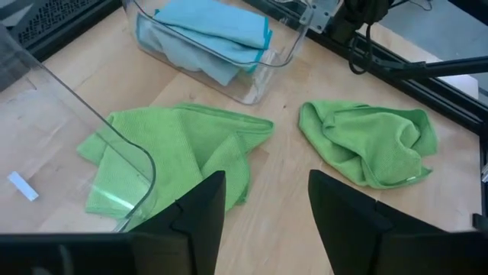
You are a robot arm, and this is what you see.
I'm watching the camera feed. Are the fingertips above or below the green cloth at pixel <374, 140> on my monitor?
In the picture, the fingertips are below the green cloth at pixel <374, 140>.

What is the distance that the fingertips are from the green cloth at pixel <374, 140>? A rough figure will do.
33 cm from the fingertips.

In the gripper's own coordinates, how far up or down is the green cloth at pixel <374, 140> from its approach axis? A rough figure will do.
It's 8 cm down in the gripper's frame.

